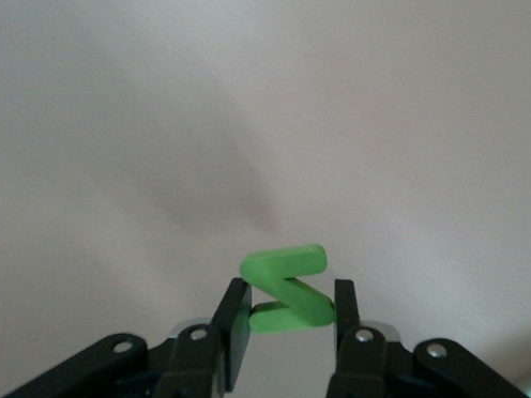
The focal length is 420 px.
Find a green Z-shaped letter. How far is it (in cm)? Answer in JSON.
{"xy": [285, 289], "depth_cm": 15.3}
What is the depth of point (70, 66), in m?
0.192
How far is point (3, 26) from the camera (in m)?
0.187
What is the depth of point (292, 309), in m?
0.154
